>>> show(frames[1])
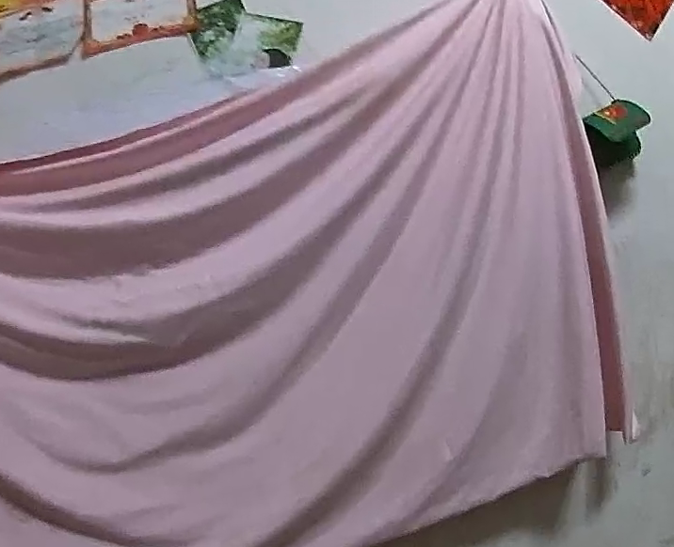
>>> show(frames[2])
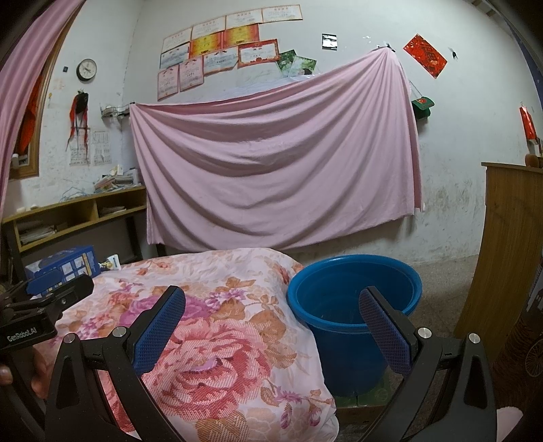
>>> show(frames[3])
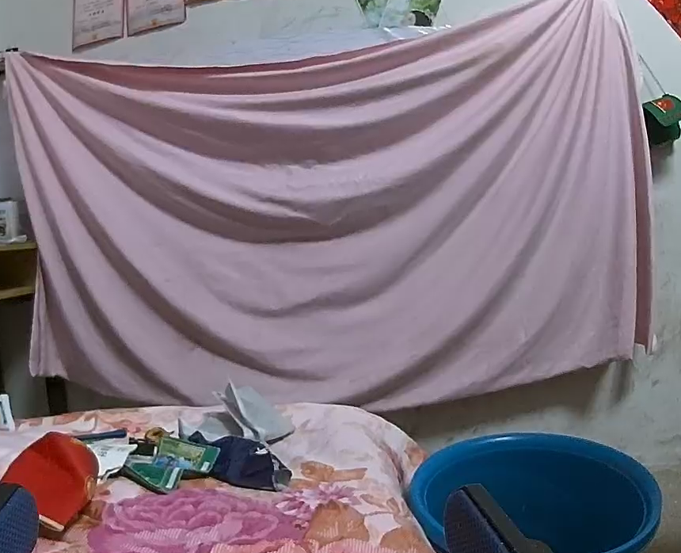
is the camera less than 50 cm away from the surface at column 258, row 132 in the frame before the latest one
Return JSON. {"result": false}
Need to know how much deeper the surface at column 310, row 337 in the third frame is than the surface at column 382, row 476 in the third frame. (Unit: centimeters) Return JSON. {"result_cm": 86.9}
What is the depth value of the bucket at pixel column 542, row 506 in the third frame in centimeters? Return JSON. {"result_cm": 51.3}
